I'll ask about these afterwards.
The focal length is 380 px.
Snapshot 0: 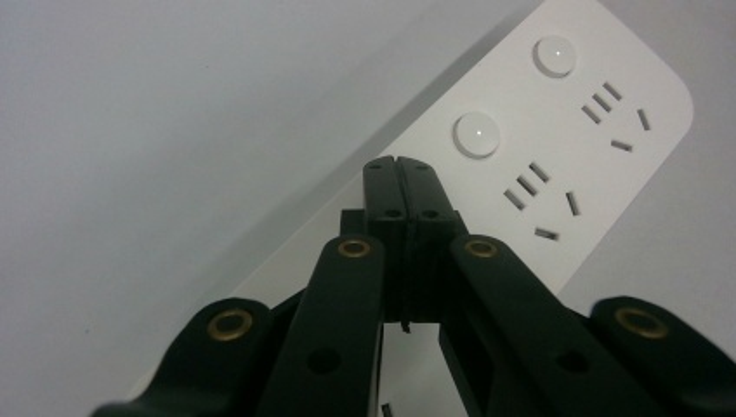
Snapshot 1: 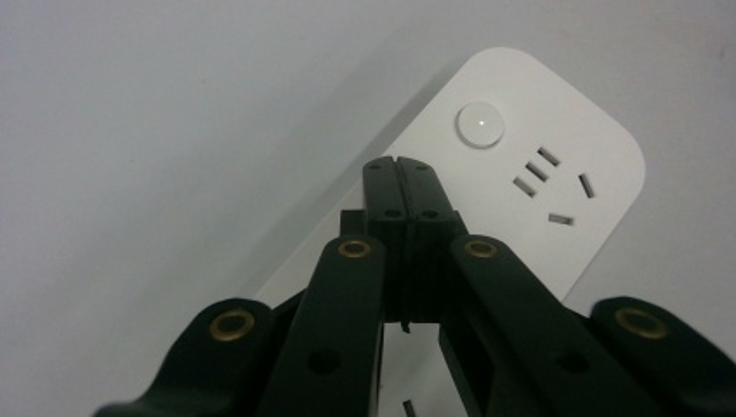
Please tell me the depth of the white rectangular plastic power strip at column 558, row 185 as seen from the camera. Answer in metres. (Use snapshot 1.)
0.118
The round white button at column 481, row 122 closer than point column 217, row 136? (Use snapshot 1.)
yes
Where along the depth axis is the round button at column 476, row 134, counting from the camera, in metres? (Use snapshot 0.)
0.120
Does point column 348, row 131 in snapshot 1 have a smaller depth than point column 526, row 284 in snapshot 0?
no
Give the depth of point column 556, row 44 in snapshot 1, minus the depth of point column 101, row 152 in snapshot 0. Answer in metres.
0.026
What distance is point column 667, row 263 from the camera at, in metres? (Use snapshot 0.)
0.154
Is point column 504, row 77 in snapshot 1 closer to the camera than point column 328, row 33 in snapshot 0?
yes
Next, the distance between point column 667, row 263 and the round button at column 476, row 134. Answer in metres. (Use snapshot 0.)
0.105
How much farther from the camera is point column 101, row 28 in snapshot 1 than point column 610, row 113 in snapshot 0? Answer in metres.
0.025
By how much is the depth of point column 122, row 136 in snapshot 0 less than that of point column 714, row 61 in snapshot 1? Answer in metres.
0.025
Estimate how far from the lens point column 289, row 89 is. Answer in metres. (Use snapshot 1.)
0.153
